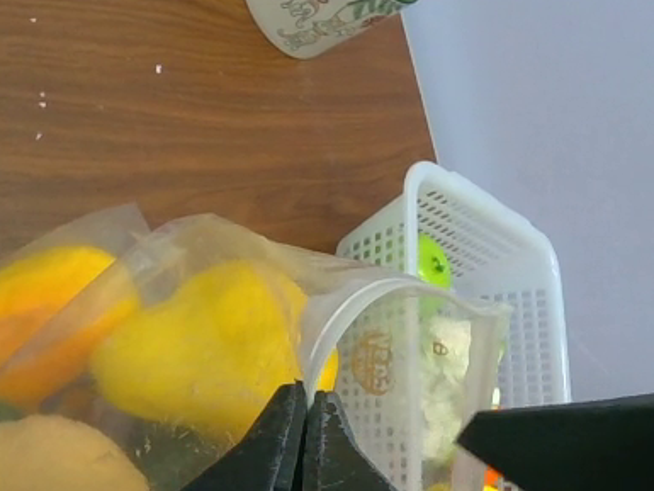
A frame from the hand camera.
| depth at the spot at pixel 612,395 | 68.8 centimetres |
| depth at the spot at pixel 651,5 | 63.6 centimetres |
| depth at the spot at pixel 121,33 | 44.5 centimetres |
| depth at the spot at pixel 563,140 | 70.0 centimetres |
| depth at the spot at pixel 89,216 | 39.3 centimetres |
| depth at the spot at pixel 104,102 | 42.3 centimetres |
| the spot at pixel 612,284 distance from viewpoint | 67.9 centimetres |
